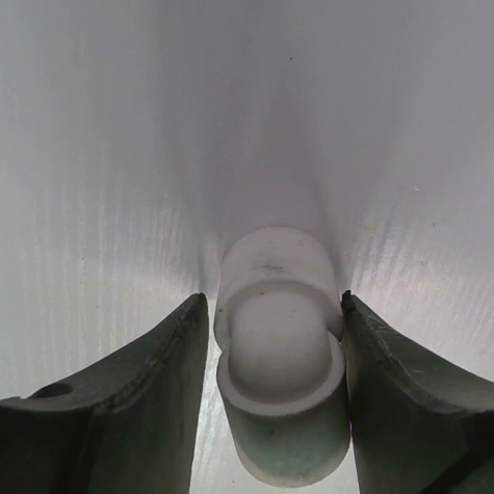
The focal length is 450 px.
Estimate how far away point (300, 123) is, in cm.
12.4
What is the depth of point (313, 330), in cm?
11.1
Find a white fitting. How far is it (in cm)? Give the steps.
Position in the image: (278, 311)
Endpoints: (219, 361), (341, 352)
Apparent size = √((341 - 219)² + (361 - 352)²) = 122 px
Physical size ≈ 3.1 cm
Distance = focal length · physical size / apparent size = 450 · 3.1 / 122 = 11.4 cm
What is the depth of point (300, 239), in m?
0.137
